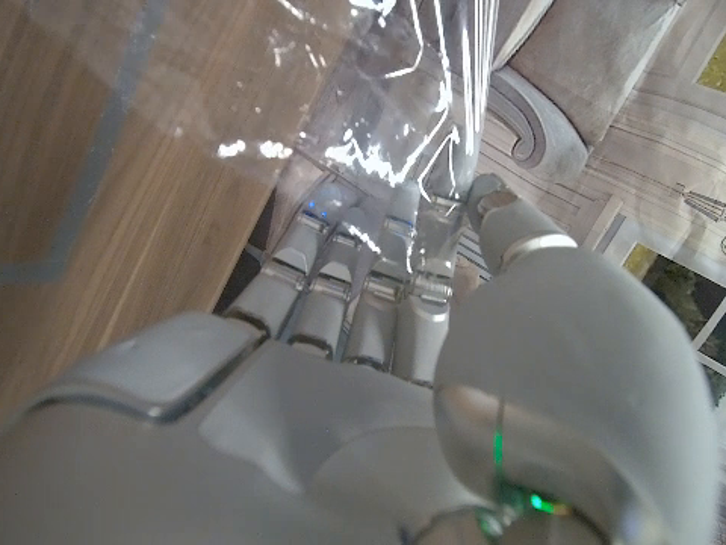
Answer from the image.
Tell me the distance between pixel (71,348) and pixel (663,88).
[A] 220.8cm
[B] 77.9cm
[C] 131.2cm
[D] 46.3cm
B
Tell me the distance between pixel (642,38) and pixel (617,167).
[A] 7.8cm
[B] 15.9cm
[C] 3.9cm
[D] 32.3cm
B
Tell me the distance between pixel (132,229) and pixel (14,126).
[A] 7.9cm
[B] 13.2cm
B
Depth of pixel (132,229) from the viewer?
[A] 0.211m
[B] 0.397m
B
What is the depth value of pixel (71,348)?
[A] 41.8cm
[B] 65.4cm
A
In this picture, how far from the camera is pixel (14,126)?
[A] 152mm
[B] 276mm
B
